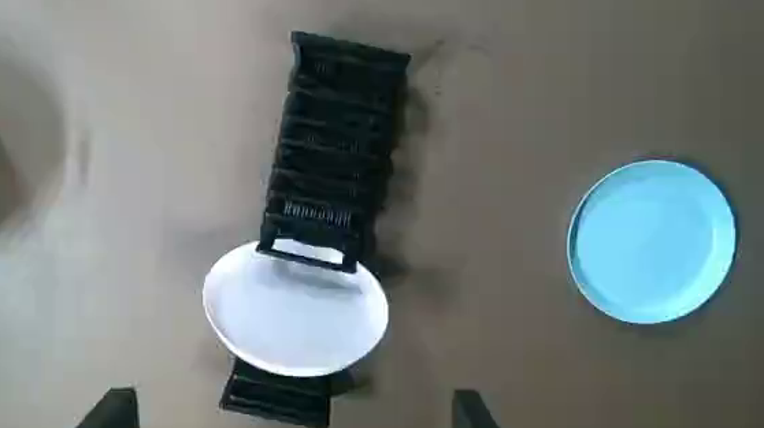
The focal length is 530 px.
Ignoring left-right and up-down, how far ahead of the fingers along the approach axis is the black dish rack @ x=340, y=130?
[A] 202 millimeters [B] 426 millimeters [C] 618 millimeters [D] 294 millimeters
[B] 426 millimeters
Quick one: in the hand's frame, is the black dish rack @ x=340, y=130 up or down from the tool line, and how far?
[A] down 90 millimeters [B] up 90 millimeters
[B] up 90 millimeters
